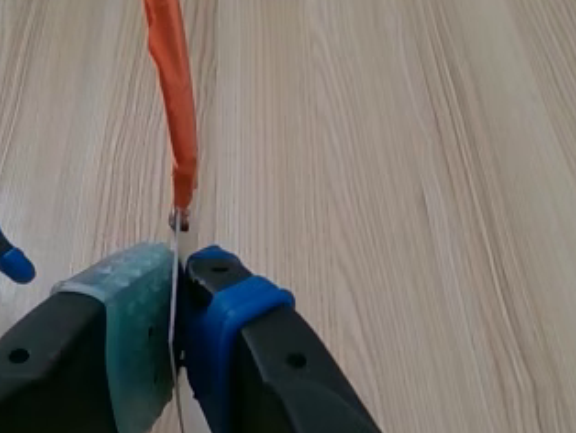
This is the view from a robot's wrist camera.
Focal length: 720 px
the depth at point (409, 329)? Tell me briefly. Judging by eye, point (409, 329) is 43.3 centimeters from the camera.
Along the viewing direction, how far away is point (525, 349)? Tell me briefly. The camera sees point (525, 349) at a depth of 42.7 centimeters.
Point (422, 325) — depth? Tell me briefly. Point (422, 325) sits 43.5 centimeters from the camera.
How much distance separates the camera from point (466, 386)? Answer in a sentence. In this image, the depth of point (466, 386) is roughly 41.1 centimeters.
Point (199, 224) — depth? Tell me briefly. The distance between the lens and point (199, 224) is 47.5 centimeters.
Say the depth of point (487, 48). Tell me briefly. Point (487, 48) sits 60.4 centimeters from the camera.
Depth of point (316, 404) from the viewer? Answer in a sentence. From where the picture was taken, point (316, 404) is about 7.8 centimeters away.
